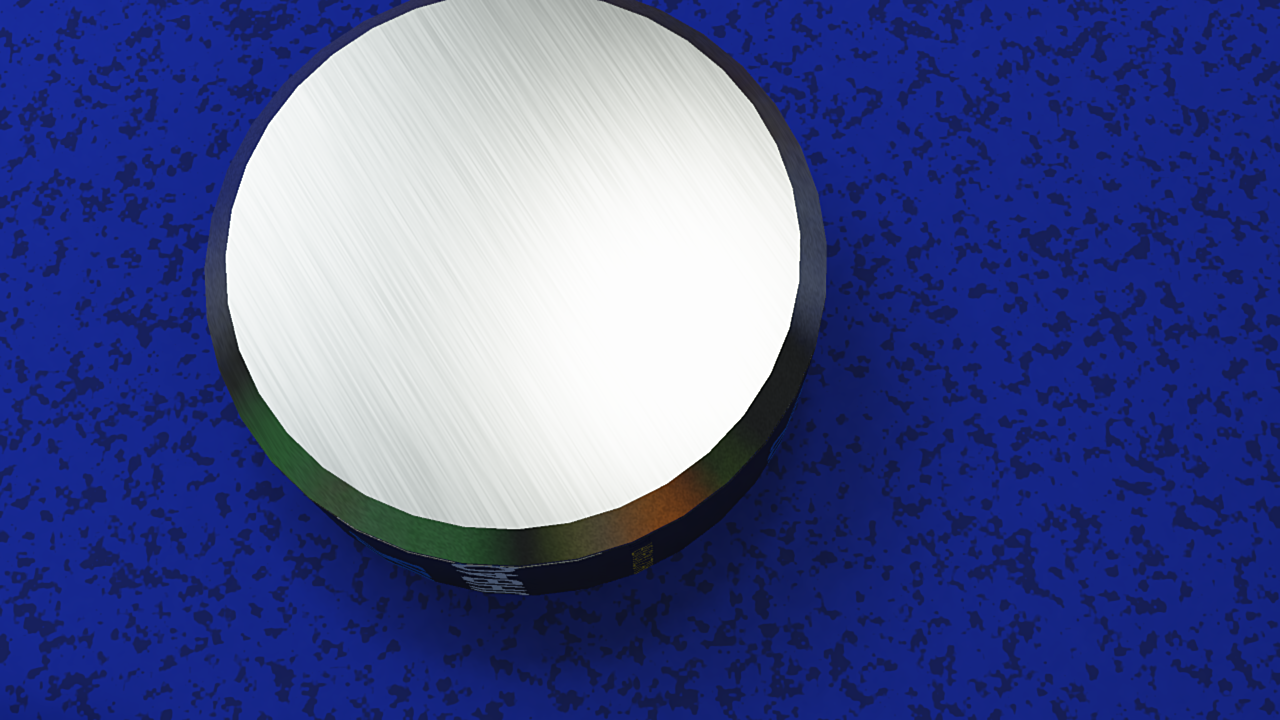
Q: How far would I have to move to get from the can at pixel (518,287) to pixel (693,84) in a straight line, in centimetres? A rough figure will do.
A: 4 cm
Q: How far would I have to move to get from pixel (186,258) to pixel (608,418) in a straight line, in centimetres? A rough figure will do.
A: 8 cm
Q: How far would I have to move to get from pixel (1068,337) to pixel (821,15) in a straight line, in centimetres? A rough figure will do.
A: 7 cm
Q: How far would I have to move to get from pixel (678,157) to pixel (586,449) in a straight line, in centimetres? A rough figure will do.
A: 4 cm
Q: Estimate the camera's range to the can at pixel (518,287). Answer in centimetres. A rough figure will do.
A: 21 cm
